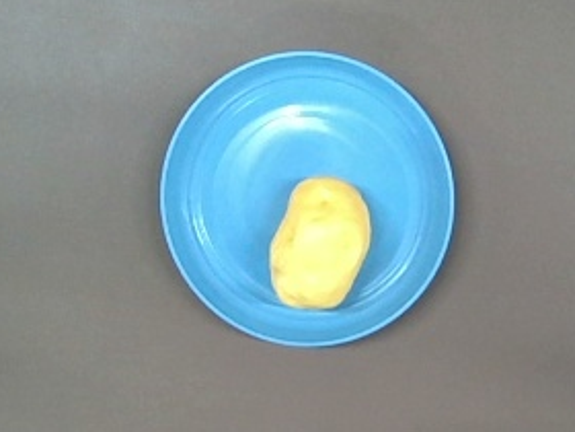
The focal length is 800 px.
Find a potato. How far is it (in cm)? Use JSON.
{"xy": [321, 241], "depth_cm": 51.1}
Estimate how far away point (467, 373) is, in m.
0.572
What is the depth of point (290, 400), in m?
0.578
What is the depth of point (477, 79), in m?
0.539
